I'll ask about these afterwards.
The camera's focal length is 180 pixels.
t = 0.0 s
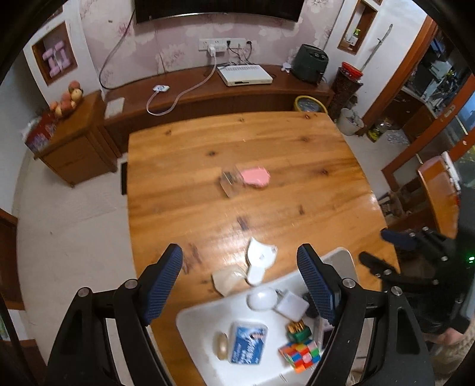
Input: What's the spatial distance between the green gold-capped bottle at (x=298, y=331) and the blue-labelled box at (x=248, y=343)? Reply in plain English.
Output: The estimated distance from the blue-labelled box at (x=248, y=343) to the green gold-capped bottle at (x=298, y=331) is 9.5 centimetres.
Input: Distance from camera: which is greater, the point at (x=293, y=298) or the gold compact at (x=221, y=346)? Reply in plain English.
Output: Of the pair the point at (x=293, y=298) and the gold compact at (x=221, y=346), the one farther out is the point at (x=293, y=298).
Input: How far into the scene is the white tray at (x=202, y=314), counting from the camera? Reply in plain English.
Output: From where the picture was taken, the white tray at (x=202, y=314) is about 27.8 centimetres away.
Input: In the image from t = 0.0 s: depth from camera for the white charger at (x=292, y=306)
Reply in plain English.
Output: The distance between the lens and the white charger at (x=292, y=306) is 28.0 centimetres.
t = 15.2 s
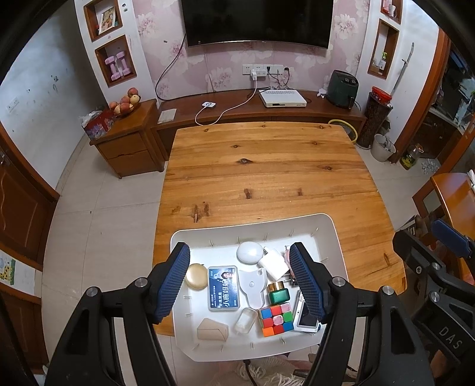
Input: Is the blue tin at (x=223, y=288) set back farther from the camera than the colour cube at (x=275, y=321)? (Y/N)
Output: Y
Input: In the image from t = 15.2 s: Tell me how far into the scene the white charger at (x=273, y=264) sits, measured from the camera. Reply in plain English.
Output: The distance from the camera to the white charger at (x=273, y=264) comes out to 33.7 centimetres.
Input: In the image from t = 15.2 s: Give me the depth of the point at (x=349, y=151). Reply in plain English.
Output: The camera is separated from the point at (x=349, y=151) by 54.0 centimetres.
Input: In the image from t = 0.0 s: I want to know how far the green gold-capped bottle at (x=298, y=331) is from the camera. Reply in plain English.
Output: The z-distance from the camera to the green gold-capped bottle at (x=298, y=331) is 25.6 centimetres.
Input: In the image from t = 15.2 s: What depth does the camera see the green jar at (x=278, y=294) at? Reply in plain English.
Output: The distance from the camera to the green jar at (x=278, y=294) comes out to 29.6 centimetres.
